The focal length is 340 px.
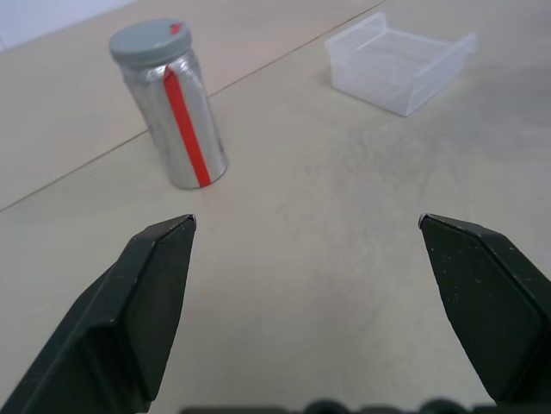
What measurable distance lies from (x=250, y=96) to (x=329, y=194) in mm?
154

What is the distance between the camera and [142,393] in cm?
6.7

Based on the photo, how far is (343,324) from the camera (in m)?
0.175

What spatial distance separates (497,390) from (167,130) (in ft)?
0.713

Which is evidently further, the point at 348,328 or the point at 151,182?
the point at 151,182

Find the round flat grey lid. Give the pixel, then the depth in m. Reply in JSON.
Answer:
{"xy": [151, 41], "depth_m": 0.195}

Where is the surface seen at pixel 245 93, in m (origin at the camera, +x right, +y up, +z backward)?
(-0.034, 0.114, -0.342)

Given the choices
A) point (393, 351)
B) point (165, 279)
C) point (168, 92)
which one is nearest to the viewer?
point (165, 279)

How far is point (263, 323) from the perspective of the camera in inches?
6.88

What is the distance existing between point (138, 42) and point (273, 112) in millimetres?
142

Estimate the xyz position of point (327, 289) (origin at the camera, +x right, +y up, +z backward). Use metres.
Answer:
(0.027, -0.047, -0.191)

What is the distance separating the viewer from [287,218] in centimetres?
23.0

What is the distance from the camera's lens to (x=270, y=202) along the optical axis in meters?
0.241

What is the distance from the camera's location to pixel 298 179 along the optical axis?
0.254 meters

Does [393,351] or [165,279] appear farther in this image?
[393,351]

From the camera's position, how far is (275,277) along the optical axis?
199 mm

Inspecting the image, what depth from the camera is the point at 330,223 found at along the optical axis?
0.224 metres

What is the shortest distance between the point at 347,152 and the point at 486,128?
0.112 metres
